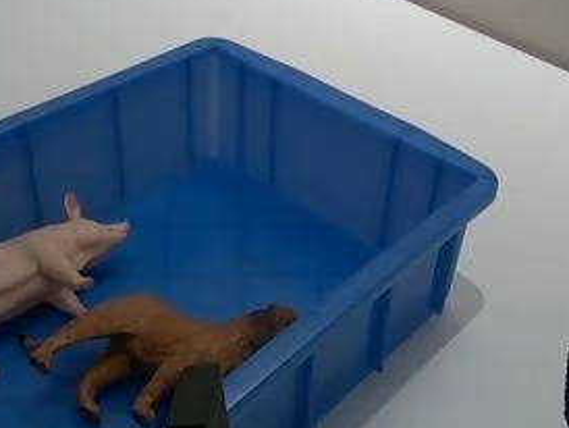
- range the pig at (5, 277) to the spot at pixel (233, 196): 12.8 cm
- camera range to the pig at (5, 277): 34.5 cm
- measured depth of the spot at pixel (177, 341): 32.4 cm
